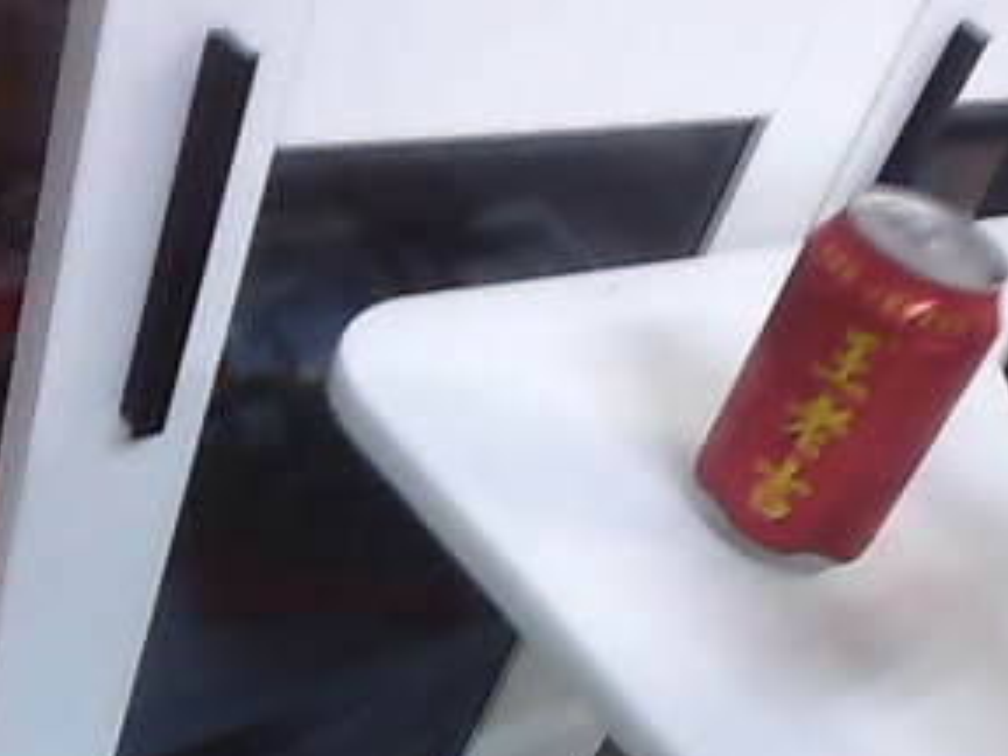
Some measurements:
To fit around the can, the fingers should spread 6.2 cm.
Relative to the camera, the can sits at a depth of 46.9 cm.
A ruler laid along the can would read about 12.1 cm.
